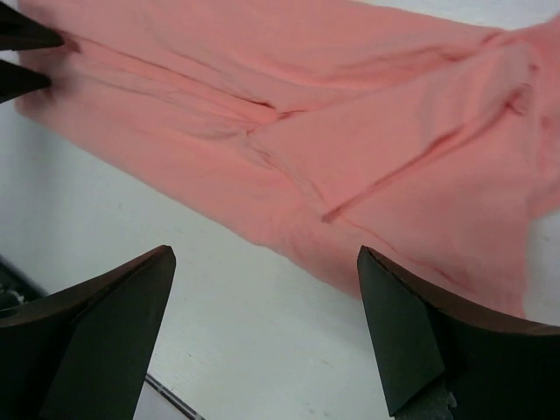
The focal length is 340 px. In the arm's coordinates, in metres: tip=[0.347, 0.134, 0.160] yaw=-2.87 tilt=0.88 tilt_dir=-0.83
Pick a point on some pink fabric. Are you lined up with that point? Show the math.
Pink fabric: pixel (327, 127)
Where the gripper would land if lowered straight down: (359, 216)
Offset right in the image ≈ -0.025 m
Offset up in the image ≈ 0.069 m
Image right, in the arm's axes = (cos(yaw), sin(yaw)) = (cos(-2.87), sin(-2.87)) = (-0.963, -0.268)
Image up, in the arm's axes = (-sin(yaw), cos(yaw)) = (0.268, -0.963)
Move = offset right * image right + offset up * image up = -0.025 * (-0.963, -0.268) + 0.069 * (0.268, -0.963) = (0.043, -0.060) m
Goal = tip + move = (0.347, 0.134) + (0.043, -0.060) = (0.390, 0.074) m
Distance to move = sqrt(0.043^2 + (-0.060)^2) = 0.074 m
Lined up (within 0.02 m)? 0.074 >= 0.02, so no
